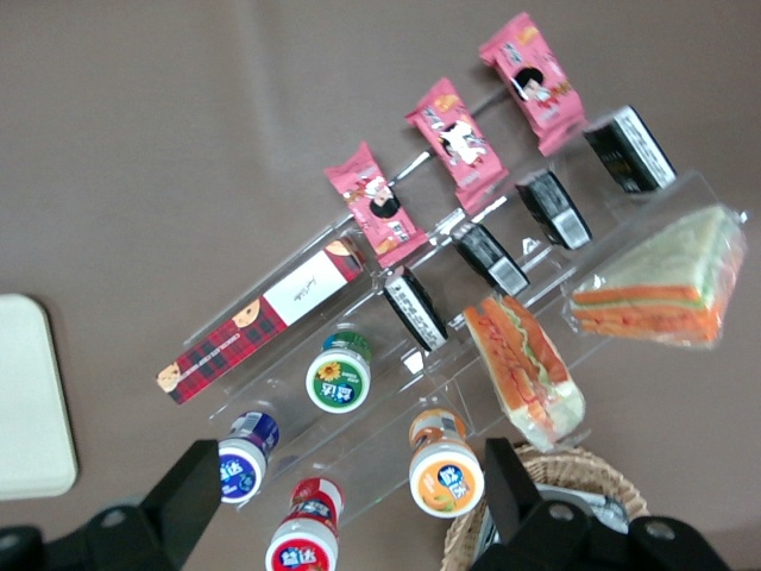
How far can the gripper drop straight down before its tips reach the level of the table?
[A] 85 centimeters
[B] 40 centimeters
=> [B] 40 centimeters
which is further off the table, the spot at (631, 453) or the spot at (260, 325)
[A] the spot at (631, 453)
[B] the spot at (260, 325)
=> [B] the spot at (260, 325)
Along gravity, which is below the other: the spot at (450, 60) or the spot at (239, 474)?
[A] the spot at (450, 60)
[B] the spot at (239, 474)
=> [A] the spot at (450, 60)
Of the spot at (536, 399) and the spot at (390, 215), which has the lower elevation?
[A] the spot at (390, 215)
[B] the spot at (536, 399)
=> [A] the spot at (390, 215)
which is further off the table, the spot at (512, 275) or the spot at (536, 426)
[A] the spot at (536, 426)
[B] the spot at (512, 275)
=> [A] the spot at (536, 426)
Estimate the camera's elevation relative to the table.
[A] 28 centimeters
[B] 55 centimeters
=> [B] 55 centimeters
